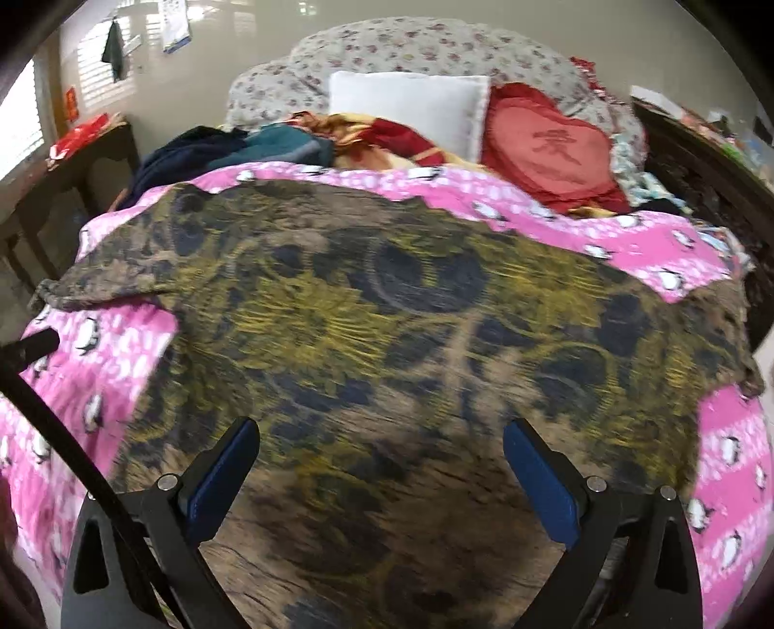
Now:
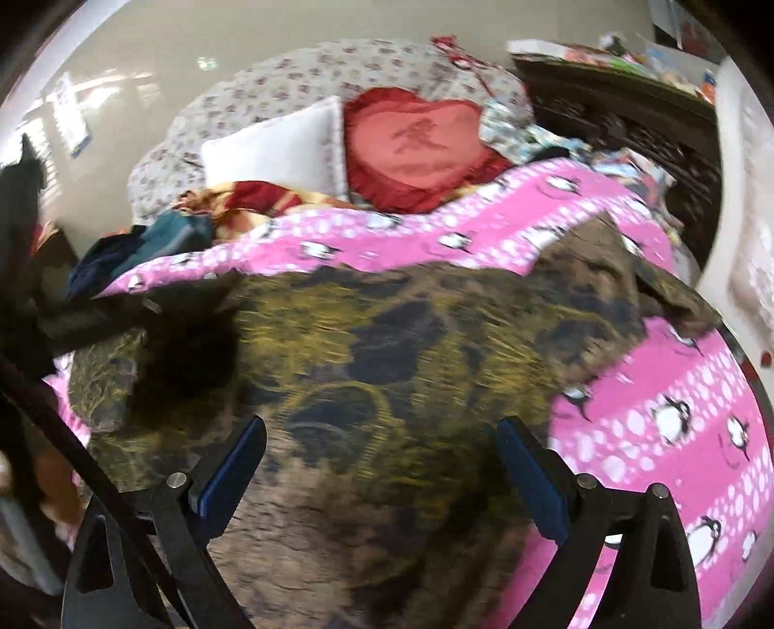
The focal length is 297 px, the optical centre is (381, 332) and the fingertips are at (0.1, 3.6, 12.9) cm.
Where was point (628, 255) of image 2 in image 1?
[739, 316]
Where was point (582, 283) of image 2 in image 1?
[716, 324]
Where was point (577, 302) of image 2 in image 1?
[711, 337]
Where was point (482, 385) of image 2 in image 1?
[664, 377]
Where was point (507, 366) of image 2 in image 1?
[677, 368]
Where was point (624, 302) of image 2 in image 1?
[738, 348]
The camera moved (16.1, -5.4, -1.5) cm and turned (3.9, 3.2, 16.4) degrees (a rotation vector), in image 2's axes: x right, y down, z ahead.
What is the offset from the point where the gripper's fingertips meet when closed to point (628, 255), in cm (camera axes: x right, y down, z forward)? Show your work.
In image 1: (739, 316)
Lens distortion: too large to triangulate
Estimated depth ≈ 16.2 cm
Right of the camera ≈ 18.8 cm
Down from the camera ≈ -5.9 cm
Offset = (right, down, depth) - fingertips = (18.8, -5.9, 16.2) - (0.1, 3.6, 12.9) = (18.7, -9.5, 3.3) cm
Between the fingers? no
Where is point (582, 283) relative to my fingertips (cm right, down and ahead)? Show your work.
In image 1: (716, 324)
Lens distortion: too large to triangulate
Estimated depth ≈ 17.9 cm
Right of the camera ≈ 14.7 cm
Down from the camera ≈ -3.6 cm
Offset = (right, down, depth) - fingertips = (14.7, -3.6, 17.9) - (0.1, 3.6, 12.9) = (14.6, -7.2, 5.0) cm
Between the fingers? no
